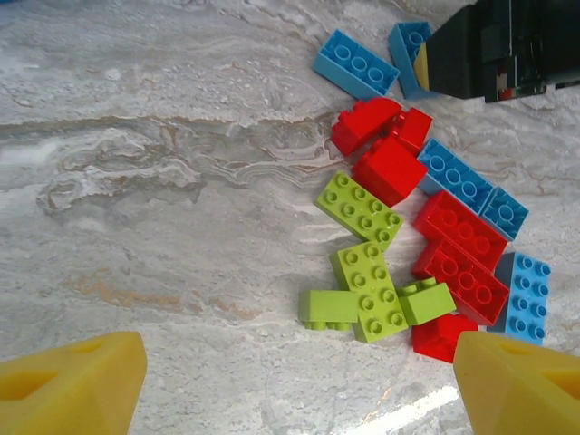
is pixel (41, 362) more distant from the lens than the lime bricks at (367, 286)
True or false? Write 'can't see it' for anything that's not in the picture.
False
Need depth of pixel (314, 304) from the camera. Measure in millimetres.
Around 219 millimetres
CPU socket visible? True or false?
False
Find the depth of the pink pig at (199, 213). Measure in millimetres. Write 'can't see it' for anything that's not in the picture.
can't see it
